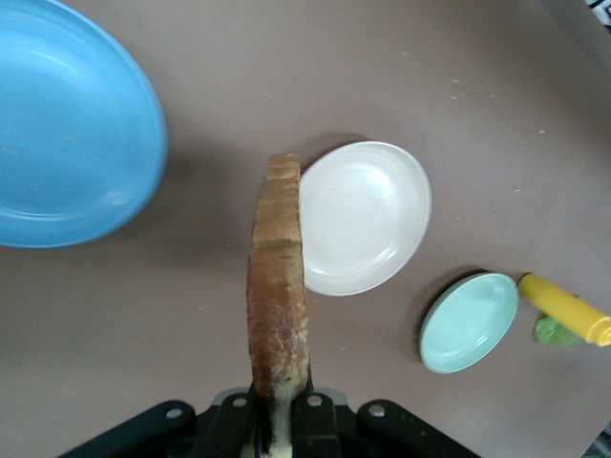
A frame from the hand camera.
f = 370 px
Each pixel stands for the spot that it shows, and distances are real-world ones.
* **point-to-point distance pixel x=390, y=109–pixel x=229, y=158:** 194 mm
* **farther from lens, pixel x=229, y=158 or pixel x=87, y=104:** Pixel x=229, y=158
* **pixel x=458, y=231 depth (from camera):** 551 mm
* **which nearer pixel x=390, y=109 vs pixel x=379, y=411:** Pixel x=379, y=411
